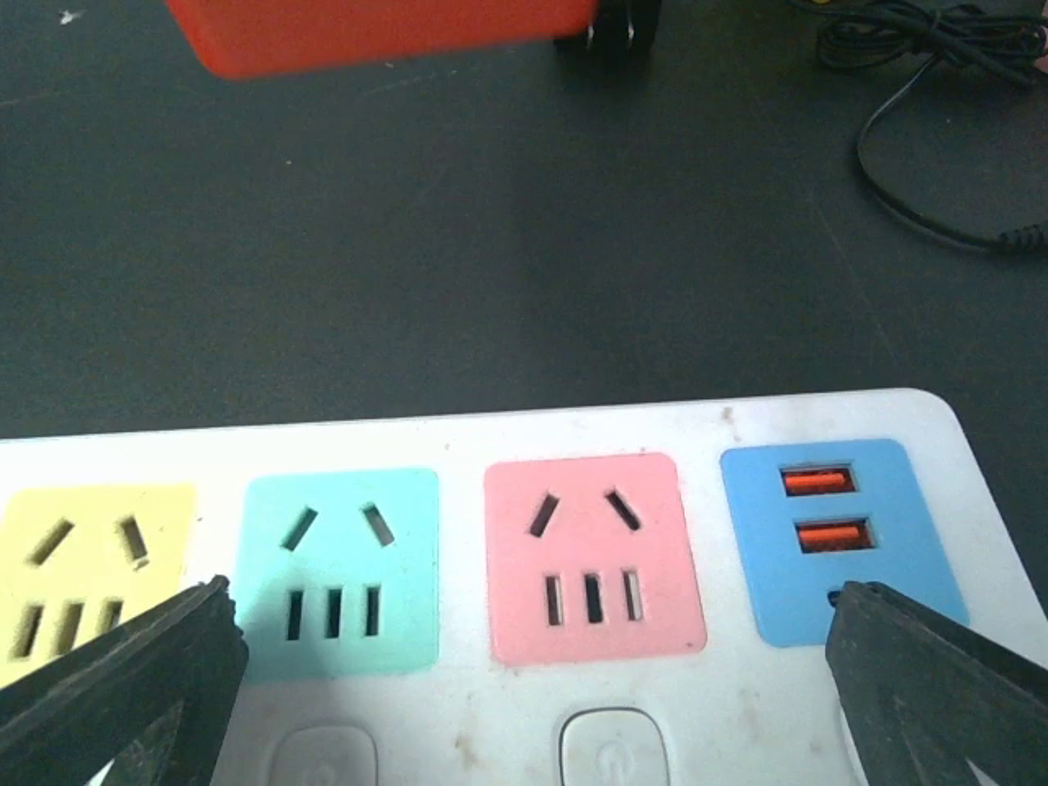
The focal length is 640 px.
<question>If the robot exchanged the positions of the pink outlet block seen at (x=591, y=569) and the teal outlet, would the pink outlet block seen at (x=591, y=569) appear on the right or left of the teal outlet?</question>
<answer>Left</answer>
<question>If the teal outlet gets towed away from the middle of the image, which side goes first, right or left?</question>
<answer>Left</answer>
